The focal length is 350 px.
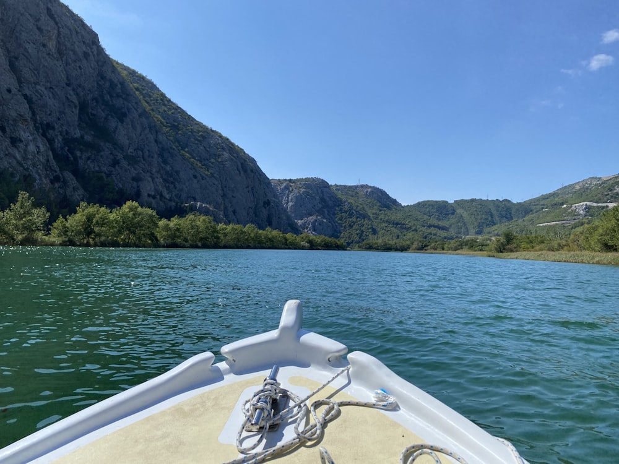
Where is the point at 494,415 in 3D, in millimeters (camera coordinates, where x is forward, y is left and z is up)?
(6727, -3594, -3570)

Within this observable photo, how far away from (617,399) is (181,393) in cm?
907

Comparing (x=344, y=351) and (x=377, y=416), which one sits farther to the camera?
(x=344, y=351)

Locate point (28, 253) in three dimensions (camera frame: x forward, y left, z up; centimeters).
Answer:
(4416, 3584, -281)

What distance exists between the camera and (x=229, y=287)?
24.8 meters

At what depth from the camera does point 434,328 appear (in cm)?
1371

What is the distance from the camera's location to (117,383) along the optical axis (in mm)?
7746

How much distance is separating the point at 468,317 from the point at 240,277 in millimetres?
21180

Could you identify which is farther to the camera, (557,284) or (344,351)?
(557,284)

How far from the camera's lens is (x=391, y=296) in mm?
22172

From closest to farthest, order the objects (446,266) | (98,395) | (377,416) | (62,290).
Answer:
(377,416)
(98,395)
(62,290)
(446,266)

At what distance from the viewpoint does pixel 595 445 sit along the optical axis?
5801mm

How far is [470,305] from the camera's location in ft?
63.5

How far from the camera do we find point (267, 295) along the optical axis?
72.4 feet

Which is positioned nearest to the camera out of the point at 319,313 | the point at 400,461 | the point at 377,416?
the point at 400,461

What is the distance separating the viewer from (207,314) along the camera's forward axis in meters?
15.6

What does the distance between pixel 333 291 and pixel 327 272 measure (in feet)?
54.0

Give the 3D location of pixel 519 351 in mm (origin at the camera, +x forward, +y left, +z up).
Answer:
(11102, -6727, -3825)

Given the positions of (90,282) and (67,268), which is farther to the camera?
(67,268)

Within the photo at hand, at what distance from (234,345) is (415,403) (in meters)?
3.14

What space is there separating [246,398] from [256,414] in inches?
34.9

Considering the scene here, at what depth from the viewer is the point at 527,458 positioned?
5.36m

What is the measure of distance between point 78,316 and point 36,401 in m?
8.02
